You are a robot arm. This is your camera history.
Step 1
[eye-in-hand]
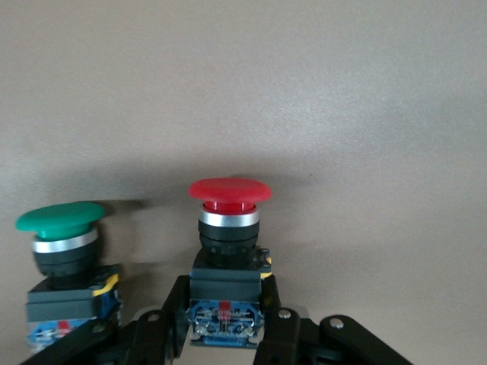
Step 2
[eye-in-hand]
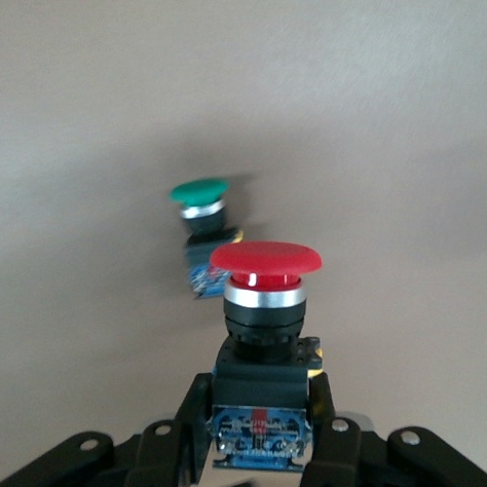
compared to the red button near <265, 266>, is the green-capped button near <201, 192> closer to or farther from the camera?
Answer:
Farther.
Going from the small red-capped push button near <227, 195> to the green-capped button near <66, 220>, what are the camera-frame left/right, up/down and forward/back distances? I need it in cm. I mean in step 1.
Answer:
7.9 cm to the left / 1.3 cm down / 1.1 cm forward.
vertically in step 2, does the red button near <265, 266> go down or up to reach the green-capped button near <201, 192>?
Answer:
Up.
